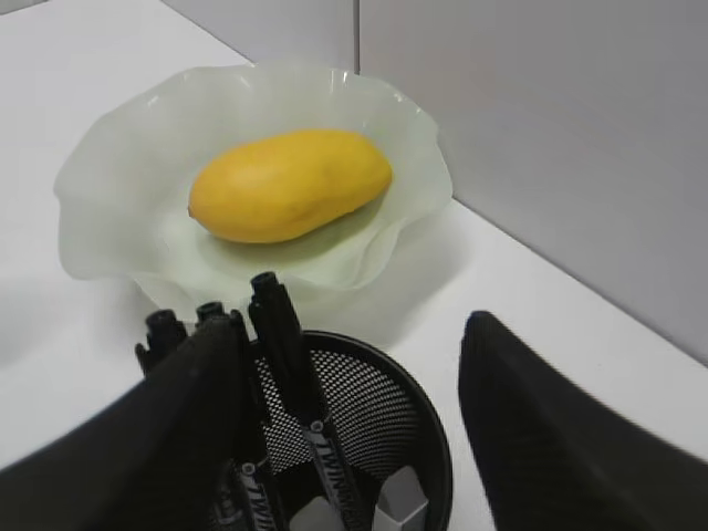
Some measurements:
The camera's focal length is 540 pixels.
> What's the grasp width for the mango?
59 millimetres
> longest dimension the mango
123 millimetres
